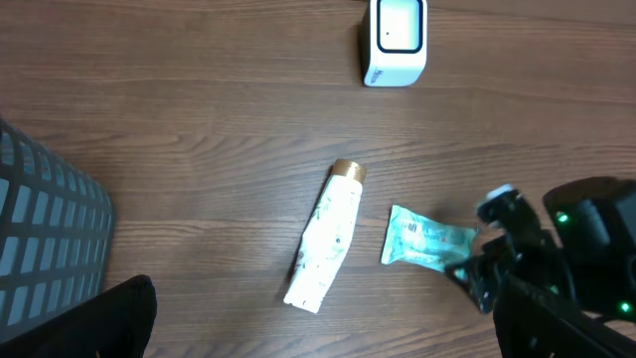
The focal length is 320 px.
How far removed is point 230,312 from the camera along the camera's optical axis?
43.2 cm

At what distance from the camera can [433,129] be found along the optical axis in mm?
533

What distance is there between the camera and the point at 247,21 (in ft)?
1.71

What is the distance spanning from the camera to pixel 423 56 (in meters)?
0.48

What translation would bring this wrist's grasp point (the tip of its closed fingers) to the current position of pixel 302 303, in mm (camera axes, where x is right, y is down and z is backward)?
(-21, 128, -326)

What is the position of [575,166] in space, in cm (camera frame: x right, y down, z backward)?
(45.0, -2.4, -56.1)

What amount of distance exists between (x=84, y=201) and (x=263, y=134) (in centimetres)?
24.2

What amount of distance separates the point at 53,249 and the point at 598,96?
847 mm

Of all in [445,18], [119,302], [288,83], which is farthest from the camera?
[445,18]

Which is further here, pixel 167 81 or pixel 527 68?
pixel 527 68

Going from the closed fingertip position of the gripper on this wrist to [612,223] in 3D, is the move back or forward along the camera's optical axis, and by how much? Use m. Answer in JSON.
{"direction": "forward", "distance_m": 0.160}

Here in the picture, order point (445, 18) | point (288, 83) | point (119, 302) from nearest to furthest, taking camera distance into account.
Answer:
1. point (119, 302)
2. point (288, 83)
3. point (445, 18)

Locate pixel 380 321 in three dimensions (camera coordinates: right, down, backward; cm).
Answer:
(8.6, 20.2, -45.9)

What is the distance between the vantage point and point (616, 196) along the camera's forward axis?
251 mm

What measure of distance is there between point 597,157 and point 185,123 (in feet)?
2.31

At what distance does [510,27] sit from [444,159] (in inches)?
12.09

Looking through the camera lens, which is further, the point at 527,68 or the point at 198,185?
the point at 527,68

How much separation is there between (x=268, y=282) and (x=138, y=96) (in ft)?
1.08

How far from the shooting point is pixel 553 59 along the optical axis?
1.973ft

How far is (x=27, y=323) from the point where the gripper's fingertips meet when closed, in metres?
0.28

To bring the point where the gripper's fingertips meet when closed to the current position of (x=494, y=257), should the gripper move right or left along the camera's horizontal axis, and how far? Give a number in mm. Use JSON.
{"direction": "right", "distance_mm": 195}

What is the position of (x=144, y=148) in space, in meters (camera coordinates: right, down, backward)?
(-0.250, -0.045, -0.458)

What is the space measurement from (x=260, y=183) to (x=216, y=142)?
0.09m

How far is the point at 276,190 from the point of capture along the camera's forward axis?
47.4 cm

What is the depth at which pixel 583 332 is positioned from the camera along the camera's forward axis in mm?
62

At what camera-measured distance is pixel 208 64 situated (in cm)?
49.7
